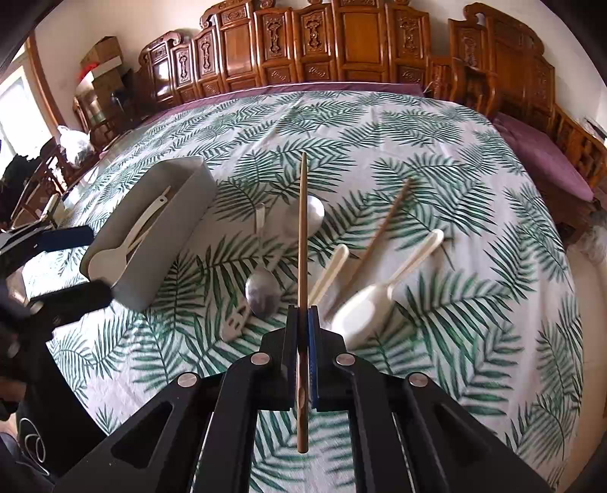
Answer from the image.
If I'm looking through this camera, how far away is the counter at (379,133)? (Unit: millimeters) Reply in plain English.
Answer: The distance between the lens and the counter at (379,133) is 347 millimeters.
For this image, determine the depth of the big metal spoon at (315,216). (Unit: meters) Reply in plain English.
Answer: From the viewpoint of this photo, the big metal spoon at (315,216) is 0.233 meters away.
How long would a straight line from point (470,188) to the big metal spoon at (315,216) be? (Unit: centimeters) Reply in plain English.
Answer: The actual distance between point (470,188) and the big metal spoon at (315,216) is close to 22.3 centimeters.
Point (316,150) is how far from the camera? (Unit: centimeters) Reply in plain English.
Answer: Looking through the camera, point (316,150) is about 33.2 centimeters away.
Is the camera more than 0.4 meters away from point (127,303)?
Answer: Nope.
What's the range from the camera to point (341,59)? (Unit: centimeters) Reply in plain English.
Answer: The estimated depth of point (341,59) from the camera is 86.4 centimeters.
